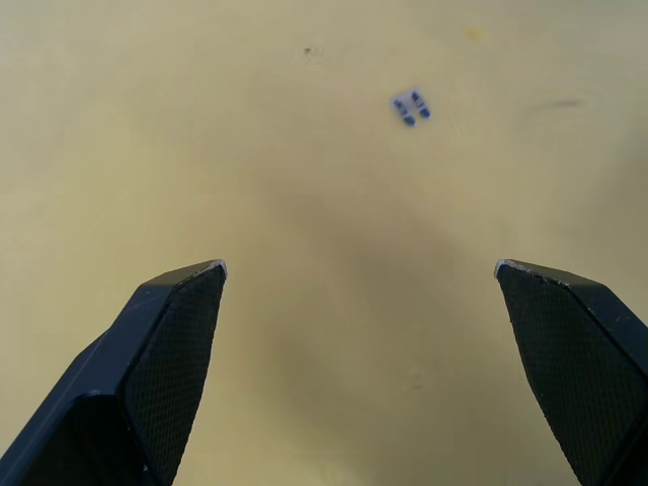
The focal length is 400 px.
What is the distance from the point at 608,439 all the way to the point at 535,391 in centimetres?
2.3

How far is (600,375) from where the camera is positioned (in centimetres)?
6.5

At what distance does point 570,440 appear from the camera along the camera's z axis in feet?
0.237

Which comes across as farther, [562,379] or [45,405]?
[562,379]

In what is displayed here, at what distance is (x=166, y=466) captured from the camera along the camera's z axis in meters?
0.067

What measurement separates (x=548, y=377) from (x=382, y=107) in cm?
16.2

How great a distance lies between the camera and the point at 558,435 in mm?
76

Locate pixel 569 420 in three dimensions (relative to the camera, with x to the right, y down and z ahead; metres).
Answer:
(0.046, 0.034, 0.073)

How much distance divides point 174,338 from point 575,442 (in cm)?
7.5

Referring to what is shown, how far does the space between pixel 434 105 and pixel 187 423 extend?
0.191m

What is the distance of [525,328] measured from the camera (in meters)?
0.089

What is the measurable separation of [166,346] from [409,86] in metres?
0.193

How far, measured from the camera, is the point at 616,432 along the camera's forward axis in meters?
0.061

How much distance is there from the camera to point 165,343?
2.63 inches

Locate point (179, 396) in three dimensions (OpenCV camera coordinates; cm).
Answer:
(-2.6, 2.9, 7.2)

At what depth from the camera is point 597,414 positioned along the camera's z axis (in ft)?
0.214

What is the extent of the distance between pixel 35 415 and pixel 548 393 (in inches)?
3.52

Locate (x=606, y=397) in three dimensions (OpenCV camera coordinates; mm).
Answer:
(46, 26, 63)

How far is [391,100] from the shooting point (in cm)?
21.1
